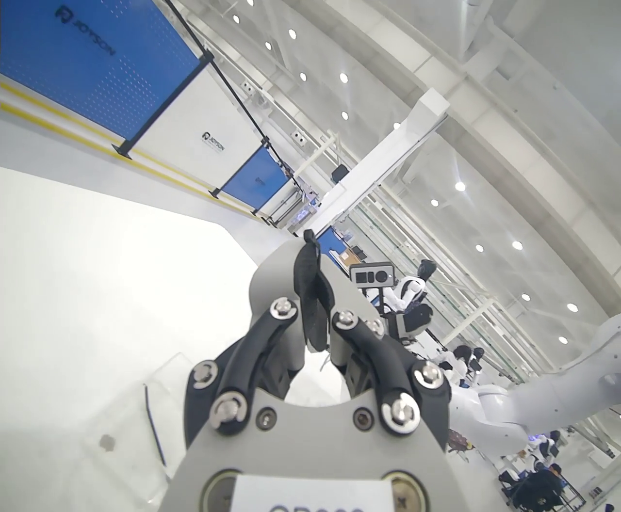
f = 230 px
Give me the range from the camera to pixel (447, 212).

5.09 meters

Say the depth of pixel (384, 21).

3.24 meters

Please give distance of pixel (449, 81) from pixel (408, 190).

2.59 meters

